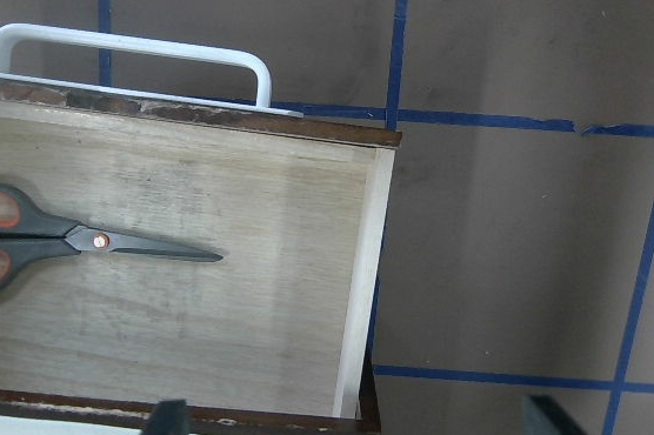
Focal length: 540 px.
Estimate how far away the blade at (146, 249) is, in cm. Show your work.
Actual span: about 9.5 cm
Endpoints: (68, 235), (212, 262)
Apparent span = sqrt((212 - 68)^2 + (262 - 235)^2) = 147 px
Depth = focal length * actual span / apparent span = 540 * 9.5 / 147 = 34.9 cm
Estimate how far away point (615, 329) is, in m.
0.495
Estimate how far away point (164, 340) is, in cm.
37.0
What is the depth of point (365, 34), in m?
0.445
